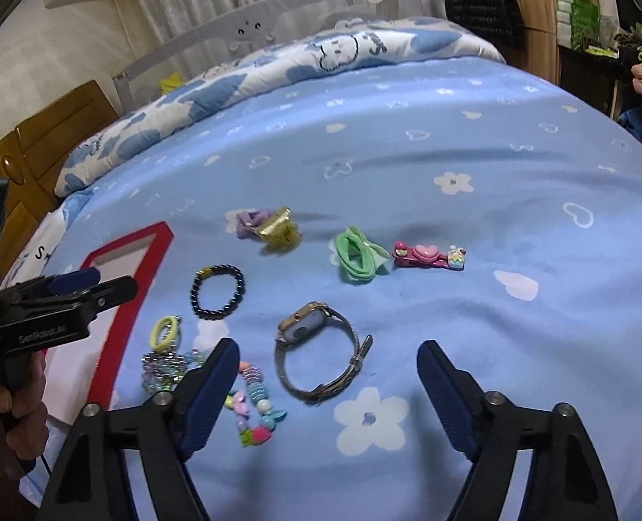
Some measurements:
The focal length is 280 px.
From where the picture was taken, pixel 460,58 is about 70.2 centimeters away.
The z-distance from the camera to pixel 425,255 is 20.0 centimeters.
Along the camera's viewing axis, pixel 397,468 is 10.6 centimeters out.
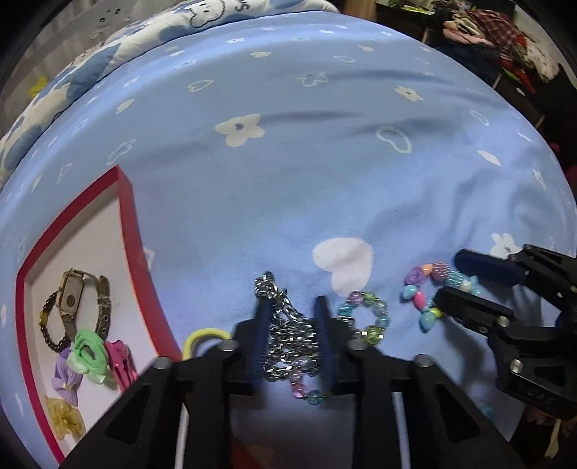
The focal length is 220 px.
From where the picture was taken, pixel 129,147 is about 17.6 centimeters away.
The z-distance from the camera to pixel 152,209 is 14.3 centimeters.
Along the camera's viewing axis, pixel 441,326 is 10.5 centimeters out.
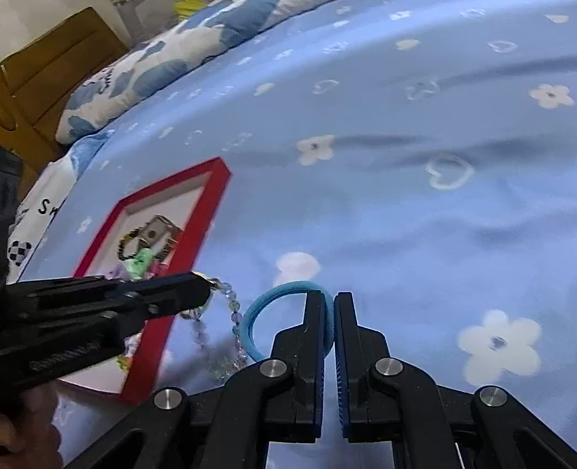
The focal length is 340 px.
From where the picture was taken, pixel 144,227 is about 36.9 centimeters away.
The z-distance from the camera to pixel 504,98 is 24.9 centimeters.
Along the camera's viewing axis, pixel 502,395 is 6.2 centimeters out.
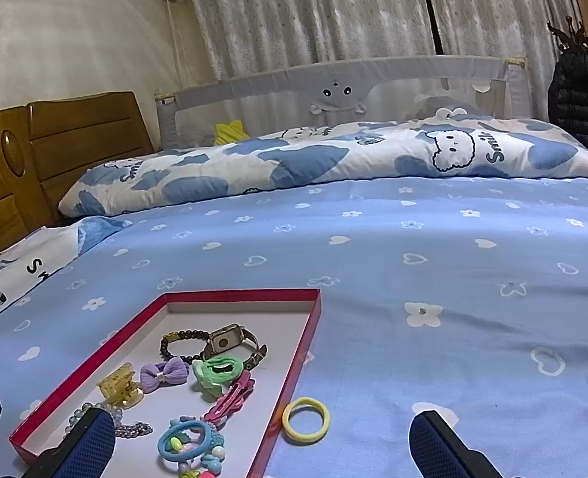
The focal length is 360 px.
From where the picture was taken, pixel 255,141 is about 128.6 centimeters away.
The z-distance from the camera to pixel 278,323 is 37.8 centimeters.
Along the camera's viewing axis, pixel 486,353 is 27.6 centimeters out.
